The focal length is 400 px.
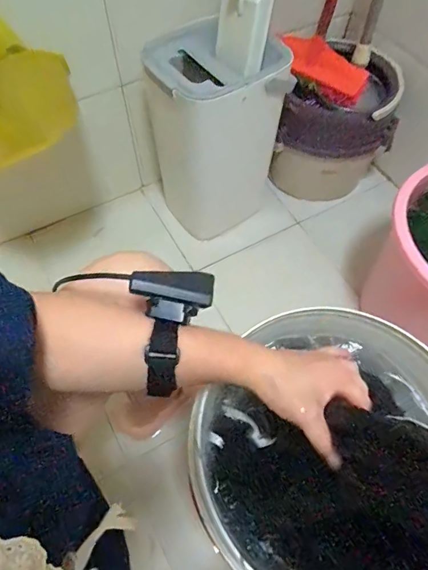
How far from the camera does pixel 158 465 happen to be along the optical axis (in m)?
0.686

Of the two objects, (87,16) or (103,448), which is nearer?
(103,448)

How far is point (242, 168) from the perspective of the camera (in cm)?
83.6

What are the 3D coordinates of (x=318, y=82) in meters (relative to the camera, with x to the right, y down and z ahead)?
(0.205, -0.400, 0.784)

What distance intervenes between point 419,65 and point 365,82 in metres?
0.180

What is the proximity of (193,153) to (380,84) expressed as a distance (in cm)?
39.7

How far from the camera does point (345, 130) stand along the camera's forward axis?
2.756 ft

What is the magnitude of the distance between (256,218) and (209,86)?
37.2 centimetres

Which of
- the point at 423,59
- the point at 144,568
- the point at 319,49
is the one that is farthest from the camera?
the point at 423,59

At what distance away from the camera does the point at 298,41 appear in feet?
2.475

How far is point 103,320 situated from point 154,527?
51.1cm

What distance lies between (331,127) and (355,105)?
0.197 feet

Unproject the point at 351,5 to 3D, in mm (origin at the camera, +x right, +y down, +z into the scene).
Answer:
(310, -630, 895)

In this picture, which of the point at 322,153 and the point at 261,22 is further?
the point at 322,153

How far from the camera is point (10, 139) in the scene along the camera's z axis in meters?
0.715

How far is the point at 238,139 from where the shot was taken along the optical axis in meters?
0.745

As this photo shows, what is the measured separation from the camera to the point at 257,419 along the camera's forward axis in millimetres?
473

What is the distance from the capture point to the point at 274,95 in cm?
68.3

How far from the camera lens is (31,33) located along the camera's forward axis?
0.704 m

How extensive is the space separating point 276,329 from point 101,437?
14.99 inches

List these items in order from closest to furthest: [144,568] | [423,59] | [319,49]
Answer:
1. [144,568]
2. [319,49]
3. [423,59]

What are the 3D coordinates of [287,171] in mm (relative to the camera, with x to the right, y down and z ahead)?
(169, -261, 917)
